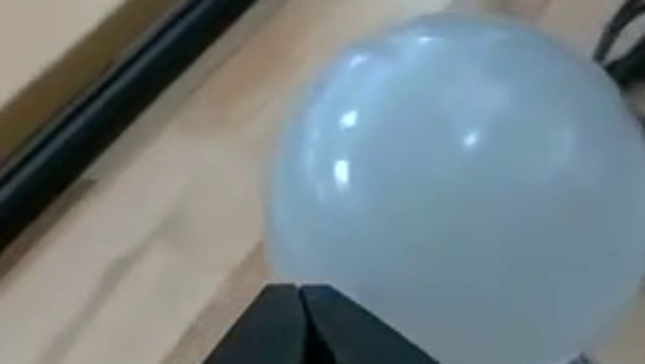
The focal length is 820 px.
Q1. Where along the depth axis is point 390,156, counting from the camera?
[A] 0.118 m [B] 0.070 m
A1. [A] 0.118 m

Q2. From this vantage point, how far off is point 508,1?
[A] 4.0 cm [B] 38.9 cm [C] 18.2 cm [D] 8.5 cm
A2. [B] 38.9 cm

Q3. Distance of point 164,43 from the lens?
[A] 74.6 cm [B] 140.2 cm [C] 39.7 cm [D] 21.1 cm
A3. [C] 39.7 cm

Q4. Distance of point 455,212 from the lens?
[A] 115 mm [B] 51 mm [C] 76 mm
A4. [A] 115 mm

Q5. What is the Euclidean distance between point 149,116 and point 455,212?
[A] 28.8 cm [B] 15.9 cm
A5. [A] 28.8 cm

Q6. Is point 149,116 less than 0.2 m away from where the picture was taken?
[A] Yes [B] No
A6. [B] No

